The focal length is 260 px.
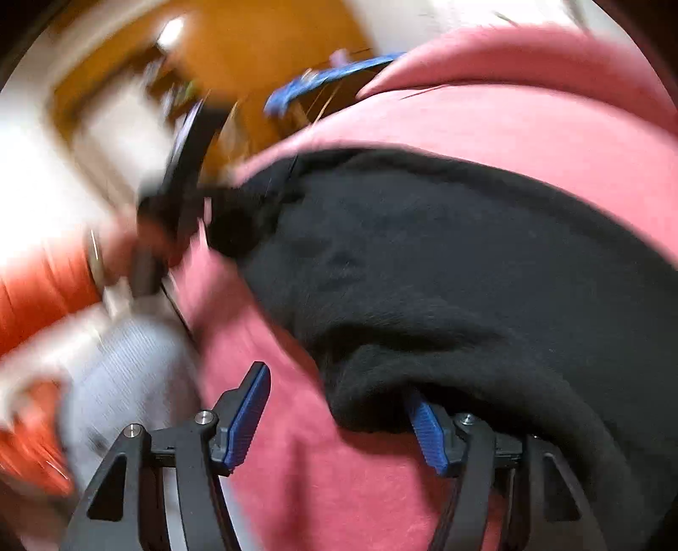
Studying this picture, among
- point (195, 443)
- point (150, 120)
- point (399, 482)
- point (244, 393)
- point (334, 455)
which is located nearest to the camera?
point (195, 443)

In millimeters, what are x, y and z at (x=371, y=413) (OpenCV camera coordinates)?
(19, 60, 123)

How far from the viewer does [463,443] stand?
0.07 metres

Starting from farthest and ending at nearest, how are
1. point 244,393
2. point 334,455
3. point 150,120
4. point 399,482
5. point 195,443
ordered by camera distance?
1. point 150,120
2. point 334,455
3. point 399,482
4. point 244,393
5. point 195,443

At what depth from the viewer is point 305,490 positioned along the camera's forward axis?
5.29 inches

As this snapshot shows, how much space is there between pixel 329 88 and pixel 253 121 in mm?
912

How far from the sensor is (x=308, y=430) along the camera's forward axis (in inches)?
6.32

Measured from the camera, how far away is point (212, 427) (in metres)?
0.07

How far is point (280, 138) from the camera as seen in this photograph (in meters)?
2.51

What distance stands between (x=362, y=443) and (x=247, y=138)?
1.52 meters

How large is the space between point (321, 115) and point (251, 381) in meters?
2.94

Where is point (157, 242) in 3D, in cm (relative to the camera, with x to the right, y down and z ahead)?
(-17.3, -5.2, 21.0)

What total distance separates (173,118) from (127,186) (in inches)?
36.44

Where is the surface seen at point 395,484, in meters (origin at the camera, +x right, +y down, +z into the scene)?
(0.035, 0.108, 0.118)

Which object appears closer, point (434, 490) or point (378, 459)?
point (434, 490)

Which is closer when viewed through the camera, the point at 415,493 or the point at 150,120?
the point at 415,493

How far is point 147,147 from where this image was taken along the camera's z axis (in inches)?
78.63

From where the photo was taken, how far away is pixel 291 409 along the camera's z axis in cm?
17.4

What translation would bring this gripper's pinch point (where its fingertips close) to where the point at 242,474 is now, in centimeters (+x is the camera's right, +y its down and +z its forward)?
(-7.0, 9.7, 2.5)

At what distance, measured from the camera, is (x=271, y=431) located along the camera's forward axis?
0.17 metres

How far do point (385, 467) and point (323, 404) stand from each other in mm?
61

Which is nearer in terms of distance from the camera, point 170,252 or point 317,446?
point 317,446

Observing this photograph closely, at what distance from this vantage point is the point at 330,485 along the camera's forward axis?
0.13m

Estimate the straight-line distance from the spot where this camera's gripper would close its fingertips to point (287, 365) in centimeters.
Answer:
7.7

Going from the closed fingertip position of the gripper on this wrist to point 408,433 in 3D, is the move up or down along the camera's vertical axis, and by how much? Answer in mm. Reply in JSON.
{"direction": "down", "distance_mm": 44}

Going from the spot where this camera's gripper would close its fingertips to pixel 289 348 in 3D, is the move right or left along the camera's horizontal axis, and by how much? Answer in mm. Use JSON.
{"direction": "left", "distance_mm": 36}

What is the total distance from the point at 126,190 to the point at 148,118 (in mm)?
847
